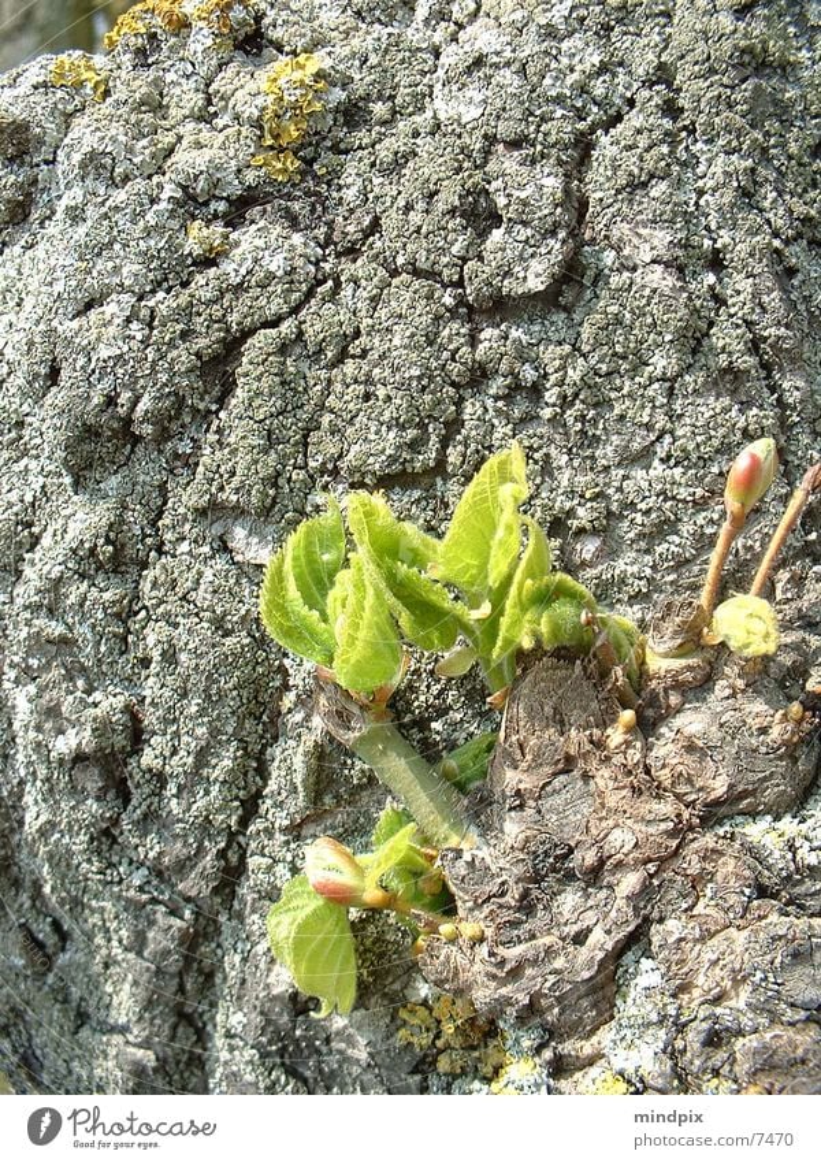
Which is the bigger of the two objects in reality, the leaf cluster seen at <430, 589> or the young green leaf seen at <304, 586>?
the leaf cluster
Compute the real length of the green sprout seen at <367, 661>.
~10.1 cm
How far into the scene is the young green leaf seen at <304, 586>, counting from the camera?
~27.6 cm
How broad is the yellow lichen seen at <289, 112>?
~1.1 cm
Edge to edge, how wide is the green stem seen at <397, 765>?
~0.8 cm
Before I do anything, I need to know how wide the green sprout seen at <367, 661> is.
~6.3 cm
